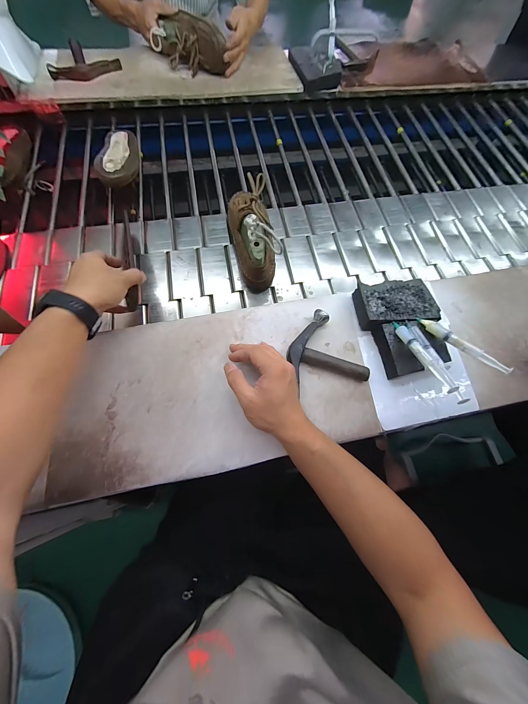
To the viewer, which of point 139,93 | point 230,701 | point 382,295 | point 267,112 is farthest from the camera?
point 267,112

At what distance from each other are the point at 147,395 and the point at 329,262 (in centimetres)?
46.3

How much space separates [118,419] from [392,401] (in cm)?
42.3

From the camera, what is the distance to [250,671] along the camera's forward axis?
0.21 meters

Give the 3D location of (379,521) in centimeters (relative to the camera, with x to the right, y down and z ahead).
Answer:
(13.5, 19.8, 30.1)

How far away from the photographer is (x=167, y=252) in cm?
56.4

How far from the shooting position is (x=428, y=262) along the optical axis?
606 millimetres

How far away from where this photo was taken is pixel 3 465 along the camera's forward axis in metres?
0.24

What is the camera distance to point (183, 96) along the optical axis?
0.71 meters

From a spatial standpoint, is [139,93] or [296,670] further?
[139,93]

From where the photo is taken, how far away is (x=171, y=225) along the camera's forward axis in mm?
594

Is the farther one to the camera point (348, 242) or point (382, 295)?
point (348, 242)

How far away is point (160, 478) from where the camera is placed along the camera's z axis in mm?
357

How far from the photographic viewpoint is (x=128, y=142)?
62.3 cm

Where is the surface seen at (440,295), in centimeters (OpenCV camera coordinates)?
(34.0, -10.9, 49.7)

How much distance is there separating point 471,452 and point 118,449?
1302 millimetres

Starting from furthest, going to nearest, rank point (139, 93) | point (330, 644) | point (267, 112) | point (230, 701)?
point (267, 112) > point (139, 93) > point (330, 644) > point (230, 701)

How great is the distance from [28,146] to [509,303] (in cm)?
115.4

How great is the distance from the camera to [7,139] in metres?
0.58

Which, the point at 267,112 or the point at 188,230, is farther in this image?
the point at 267,112

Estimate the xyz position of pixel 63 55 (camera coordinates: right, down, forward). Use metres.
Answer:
(-0.572, -0.845, 0.735)

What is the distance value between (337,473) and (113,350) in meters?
0.38

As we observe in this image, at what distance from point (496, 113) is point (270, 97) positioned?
0.77 m
